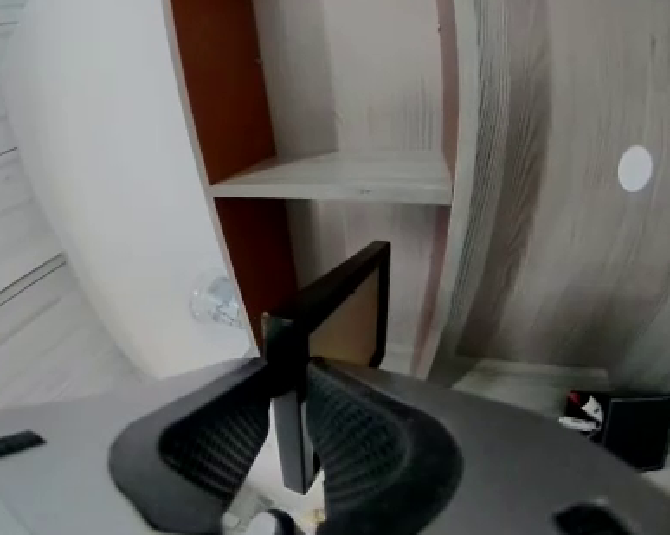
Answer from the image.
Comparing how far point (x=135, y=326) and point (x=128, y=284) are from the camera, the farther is point (x=135, y=326).
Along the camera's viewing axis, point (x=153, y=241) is fifty-three centimetres out.
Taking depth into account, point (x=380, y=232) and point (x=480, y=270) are thirteen centimetres apart.
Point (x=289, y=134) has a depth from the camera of twenty-nine centimetres.
